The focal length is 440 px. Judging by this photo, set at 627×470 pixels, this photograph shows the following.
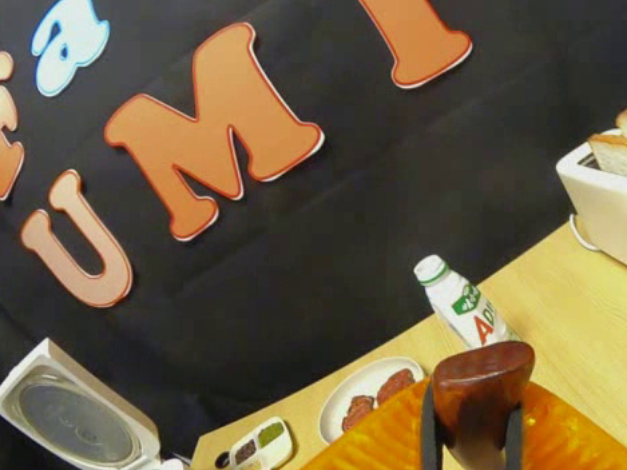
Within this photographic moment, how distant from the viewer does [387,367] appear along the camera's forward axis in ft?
2.179

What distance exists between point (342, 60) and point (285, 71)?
10.5cm

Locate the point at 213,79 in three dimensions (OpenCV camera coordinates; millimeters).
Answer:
(-202, -306, 734)

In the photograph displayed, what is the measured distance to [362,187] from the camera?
2.521 ft

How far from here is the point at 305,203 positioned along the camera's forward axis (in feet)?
2.599

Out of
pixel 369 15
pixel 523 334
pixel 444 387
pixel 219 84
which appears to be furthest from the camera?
pixel 219 84

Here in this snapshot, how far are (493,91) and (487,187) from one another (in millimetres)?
203

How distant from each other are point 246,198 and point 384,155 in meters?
0.271

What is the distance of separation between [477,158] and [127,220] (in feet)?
2.362

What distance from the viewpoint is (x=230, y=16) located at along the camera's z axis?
0.697 meters

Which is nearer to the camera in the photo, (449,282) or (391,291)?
(449,282)

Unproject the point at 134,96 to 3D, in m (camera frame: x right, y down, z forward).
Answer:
(-0.376, -0.281, 0.765)

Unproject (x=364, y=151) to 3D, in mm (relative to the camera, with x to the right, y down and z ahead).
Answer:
(87, -166, 746)

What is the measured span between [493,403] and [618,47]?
32.40 inches

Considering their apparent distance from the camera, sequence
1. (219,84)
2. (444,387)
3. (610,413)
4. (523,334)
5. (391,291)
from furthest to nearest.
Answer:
(391,291), (219,84), (523,334), (610,413), (444,387)

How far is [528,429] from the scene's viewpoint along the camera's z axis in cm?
9.3

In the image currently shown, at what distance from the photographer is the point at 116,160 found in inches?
32.10

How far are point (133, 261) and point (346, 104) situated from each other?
0.584 m

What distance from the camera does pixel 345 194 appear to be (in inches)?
30.58

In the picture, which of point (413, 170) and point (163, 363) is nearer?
point (413, 170)

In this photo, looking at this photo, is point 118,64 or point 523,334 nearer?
point 523,334

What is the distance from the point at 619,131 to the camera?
0.400 metres

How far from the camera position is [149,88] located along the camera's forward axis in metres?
0.757
